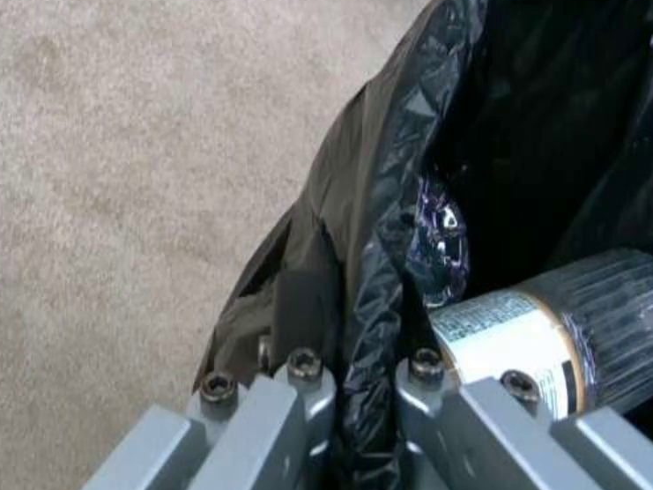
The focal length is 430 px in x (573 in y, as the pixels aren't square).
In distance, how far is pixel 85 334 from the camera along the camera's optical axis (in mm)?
416

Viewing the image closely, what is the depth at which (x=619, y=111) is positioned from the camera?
19.0cm

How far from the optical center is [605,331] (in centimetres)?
16.1

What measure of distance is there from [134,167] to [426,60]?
0.474 m

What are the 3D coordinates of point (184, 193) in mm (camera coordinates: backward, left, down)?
(-534, 179, -49)

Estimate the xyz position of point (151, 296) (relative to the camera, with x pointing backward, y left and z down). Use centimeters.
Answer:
(-46.3, 19.4, 4.3)

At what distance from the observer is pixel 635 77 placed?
0.590 ft

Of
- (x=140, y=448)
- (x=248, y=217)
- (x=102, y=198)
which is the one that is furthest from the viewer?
(x=248, y=217)

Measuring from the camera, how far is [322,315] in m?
0.110

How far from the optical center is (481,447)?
0.266ft

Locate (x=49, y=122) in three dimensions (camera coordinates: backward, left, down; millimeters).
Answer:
(-482, 323, -108)

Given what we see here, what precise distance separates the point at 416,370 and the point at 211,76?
23.87 inches

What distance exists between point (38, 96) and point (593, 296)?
562 mm

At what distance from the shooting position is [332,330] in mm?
108

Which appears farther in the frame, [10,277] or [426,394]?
[10,277]

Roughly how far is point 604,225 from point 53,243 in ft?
1.552

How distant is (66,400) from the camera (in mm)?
386

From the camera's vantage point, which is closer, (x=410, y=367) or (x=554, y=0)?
(x=410, y=367)

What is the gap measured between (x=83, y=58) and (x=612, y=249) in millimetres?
585

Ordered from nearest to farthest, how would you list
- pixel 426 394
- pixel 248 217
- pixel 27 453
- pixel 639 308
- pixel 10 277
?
pixel 426 394, pixel 639 308, pixel 27 453, pixel 10 277, pixel 248 217

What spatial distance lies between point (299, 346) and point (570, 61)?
0.483 ft

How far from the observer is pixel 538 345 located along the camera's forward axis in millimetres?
146

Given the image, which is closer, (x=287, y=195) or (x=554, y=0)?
(x=554, y=0)
